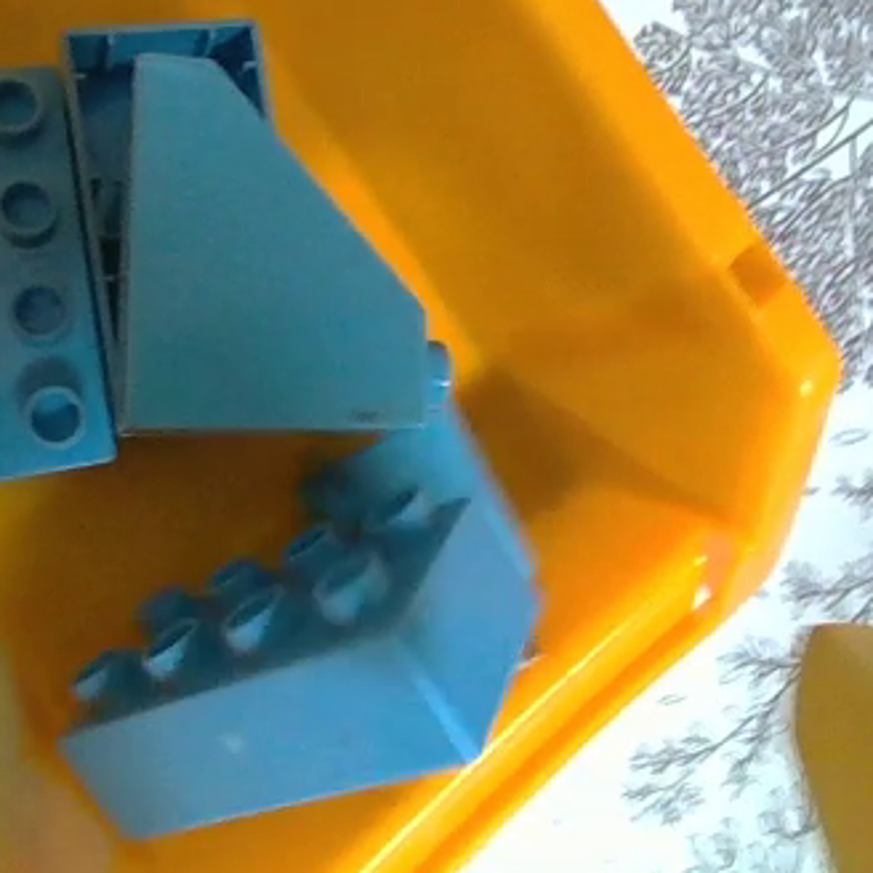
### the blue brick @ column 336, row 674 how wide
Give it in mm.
35 mm

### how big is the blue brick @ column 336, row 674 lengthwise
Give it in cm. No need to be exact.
7 cm

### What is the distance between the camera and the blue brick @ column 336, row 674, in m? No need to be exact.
0.12 m

